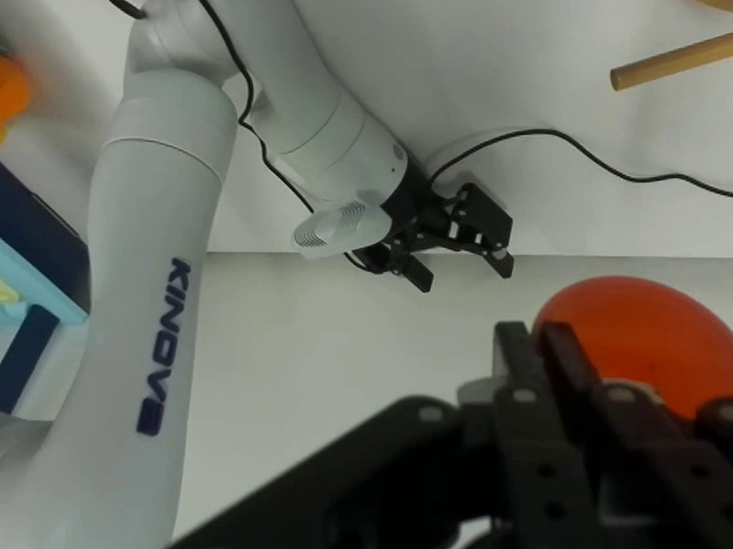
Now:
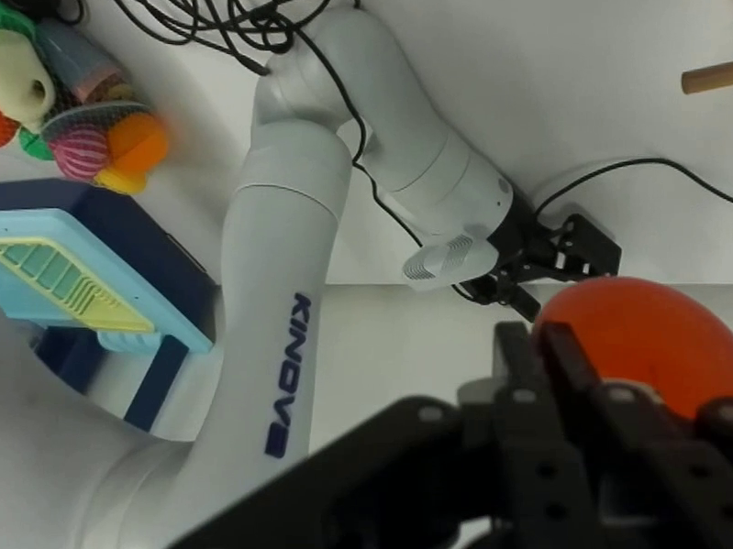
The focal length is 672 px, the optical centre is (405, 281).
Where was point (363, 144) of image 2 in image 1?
[251, 101]
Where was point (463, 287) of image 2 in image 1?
[356, 255]
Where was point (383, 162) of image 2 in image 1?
[272, 122]
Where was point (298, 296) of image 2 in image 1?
[176, 261]
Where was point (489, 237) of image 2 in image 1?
[382, 205]
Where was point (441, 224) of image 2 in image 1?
[333, 189]
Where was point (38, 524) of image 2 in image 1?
out of view
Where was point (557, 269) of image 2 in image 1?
[450, 238]
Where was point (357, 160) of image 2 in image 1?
[244, 119]
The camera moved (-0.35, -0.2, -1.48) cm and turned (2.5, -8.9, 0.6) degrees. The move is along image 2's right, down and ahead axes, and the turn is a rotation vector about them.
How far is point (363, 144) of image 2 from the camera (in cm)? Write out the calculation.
Same point in image 1: (251, 101)
Lens distortion: small
Without the rotation = (251, 101) rotated by (-2.5, 8.9, -0.6) degrees = (357, 137)
Shift in y = 137 - 144 = -7 px, too small to triangulate
Estimated depth ≈ 50.9 cm
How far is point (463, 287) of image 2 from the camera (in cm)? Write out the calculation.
Same point in image 1: (356, 255)
Lens distortion: small
Without the rotation = (356, 255) rotated by (-2.5, 8.9, -0.6) degrees = (460, 284)
Shift in x = 460 - 463 = -3 px, too small to triangulate
Estimated depth ≈ 65.0 cm
